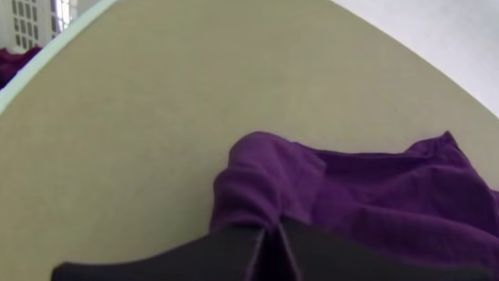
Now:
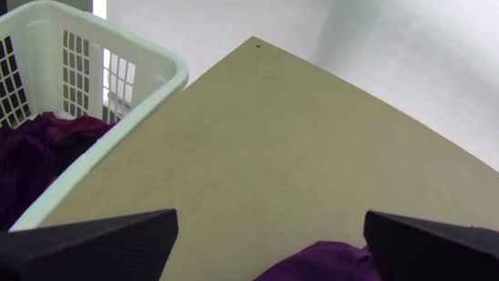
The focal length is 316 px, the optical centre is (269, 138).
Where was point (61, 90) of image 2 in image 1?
[12, 23]
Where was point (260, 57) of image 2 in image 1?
out of view
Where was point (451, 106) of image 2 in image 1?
[443, 34]
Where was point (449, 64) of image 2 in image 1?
out of view
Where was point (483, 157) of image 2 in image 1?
[475, 95]
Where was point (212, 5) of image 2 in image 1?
out of view
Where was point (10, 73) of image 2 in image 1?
out of view
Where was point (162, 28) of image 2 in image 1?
out of view
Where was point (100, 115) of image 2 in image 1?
hidden
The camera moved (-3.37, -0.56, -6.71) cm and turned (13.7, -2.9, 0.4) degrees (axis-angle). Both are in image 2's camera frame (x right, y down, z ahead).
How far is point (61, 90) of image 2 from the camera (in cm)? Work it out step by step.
Match in image 1: (12, 23)
Lens distortion: too large to triangulate
Depth ≈ 55.2 cm
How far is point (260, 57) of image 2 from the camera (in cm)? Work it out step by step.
Match in image 1: out of view, so can't triangulate
Depth ≈ 48.0 cm
